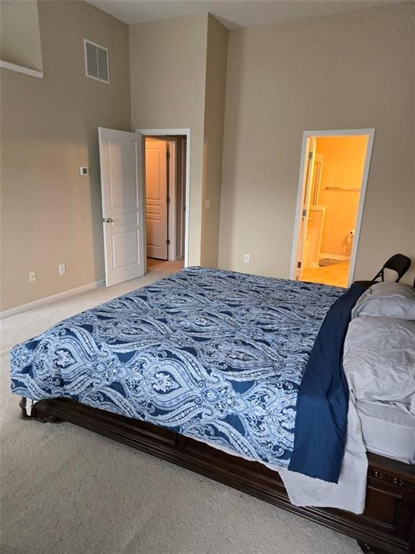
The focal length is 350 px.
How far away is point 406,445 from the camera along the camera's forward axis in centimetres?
134

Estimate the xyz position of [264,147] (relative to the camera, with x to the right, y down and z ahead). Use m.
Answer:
(0.74, -1.69, 4.55)

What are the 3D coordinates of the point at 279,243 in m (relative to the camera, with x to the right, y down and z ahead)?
(0.98, -0.46, 4.73)

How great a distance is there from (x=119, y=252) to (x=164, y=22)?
2865 millimetres

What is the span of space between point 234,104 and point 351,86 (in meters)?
1.44

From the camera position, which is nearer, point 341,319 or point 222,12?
point 341,319

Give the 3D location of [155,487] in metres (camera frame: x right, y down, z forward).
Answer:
(-0.26, 1.03, 1.70)

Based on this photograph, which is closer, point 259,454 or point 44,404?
point 259,454

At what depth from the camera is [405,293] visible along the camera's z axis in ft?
7.04

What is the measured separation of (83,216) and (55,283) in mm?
892

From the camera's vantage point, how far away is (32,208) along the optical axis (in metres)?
3.63

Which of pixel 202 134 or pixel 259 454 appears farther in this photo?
pixel 202 134

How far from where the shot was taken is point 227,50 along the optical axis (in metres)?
4.46

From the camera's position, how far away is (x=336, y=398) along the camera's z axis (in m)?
1.40

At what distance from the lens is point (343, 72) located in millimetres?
3953

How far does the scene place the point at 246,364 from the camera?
1.62 m

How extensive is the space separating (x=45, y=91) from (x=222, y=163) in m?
2.29

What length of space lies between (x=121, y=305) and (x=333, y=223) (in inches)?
212

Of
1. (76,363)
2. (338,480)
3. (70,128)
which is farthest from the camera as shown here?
(70,128)

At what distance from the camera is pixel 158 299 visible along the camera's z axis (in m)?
2.45

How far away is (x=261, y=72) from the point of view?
14.3ft

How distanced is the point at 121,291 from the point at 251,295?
7.60 ft

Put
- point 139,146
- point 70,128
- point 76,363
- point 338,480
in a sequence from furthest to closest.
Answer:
1. point 139,146
2. point 70,128
3. point 76,363
4. point 338,480
